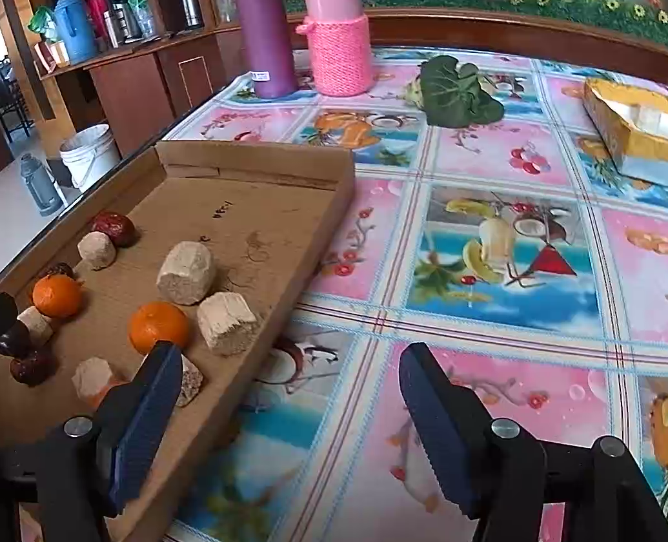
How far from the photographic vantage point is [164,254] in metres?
0.271

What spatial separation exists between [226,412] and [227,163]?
0.231m

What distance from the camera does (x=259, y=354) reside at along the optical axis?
0.609 ft

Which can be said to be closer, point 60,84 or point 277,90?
point 277,90

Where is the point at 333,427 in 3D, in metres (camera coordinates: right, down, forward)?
(0.001, 0.074, 0.176)

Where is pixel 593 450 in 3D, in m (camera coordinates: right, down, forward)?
(0.062, 0.043, 0.072)

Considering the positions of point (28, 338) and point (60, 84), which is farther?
point (60, 84)

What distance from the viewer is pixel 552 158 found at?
323 millimetres

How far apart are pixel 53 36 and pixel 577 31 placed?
6.994ft

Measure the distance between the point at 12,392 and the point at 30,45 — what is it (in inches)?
83.73

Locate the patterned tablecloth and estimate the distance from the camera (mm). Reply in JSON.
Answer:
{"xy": [554, 289], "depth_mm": 220}

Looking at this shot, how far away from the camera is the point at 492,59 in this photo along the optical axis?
49.4 cm

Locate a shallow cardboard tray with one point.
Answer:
[289, 276]

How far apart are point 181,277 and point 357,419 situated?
0.123 metres

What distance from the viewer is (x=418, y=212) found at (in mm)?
284

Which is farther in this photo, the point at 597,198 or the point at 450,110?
the point at 450,110

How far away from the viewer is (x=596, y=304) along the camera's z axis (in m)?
0.206

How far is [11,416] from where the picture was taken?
174 mm

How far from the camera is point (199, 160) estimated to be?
1.106ft
